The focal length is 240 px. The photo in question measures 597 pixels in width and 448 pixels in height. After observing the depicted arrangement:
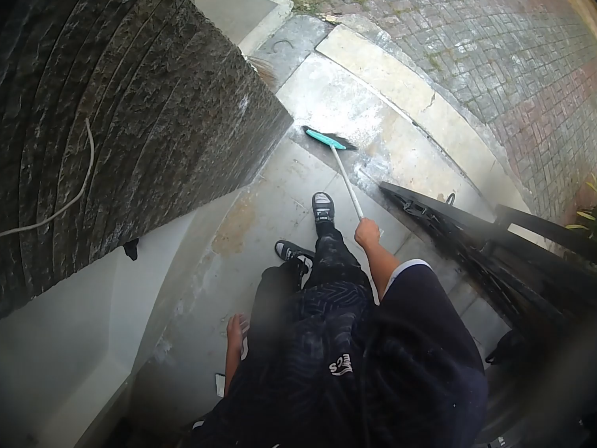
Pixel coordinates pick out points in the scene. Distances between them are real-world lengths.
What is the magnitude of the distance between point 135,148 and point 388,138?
1.331 m

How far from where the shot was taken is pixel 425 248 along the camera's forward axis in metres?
1.363

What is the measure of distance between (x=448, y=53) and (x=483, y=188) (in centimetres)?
104.3

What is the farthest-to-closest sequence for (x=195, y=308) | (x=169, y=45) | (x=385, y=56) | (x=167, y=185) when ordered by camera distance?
1. (x=195, y=308)
2. (x=385, y=56)
3. (x=167, y=185)
4. (x=169, y=45)

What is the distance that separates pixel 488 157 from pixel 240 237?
183.3 centimetres

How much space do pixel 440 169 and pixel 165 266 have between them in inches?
63.45

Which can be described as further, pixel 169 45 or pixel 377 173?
pixel 377 173

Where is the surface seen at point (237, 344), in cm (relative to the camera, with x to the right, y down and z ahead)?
(-16.9, 34.3, 60.7)

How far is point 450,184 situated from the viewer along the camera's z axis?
134.7cm

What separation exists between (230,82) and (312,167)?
922 mm

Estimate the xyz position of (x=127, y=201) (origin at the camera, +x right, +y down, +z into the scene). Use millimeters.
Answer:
(-295, -35, 341)

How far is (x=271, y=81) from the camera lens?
1.218 meters

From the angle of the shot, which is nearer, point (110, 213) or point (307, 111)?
point (110, 213)

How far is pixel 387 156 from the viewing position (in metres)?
1.303

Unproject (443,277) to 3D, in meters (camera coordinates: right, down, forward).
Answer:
(1.033, 0.390, 1.470)

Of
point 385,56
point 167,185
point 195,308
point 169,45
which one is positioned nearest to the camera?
point 169,45

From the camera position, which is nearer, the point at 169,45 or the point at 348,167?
the point at 169,45

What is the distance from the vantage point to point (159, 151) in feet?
1.136

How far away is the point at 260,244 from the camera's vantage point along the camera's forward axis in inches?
57.81

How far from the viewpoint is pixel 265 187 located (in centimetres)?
138.3

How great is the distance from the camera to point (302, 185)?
133.2cm

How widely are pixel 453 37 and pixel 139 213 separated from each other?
2254 millimetres

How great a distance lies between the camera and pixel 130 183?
32.3cm
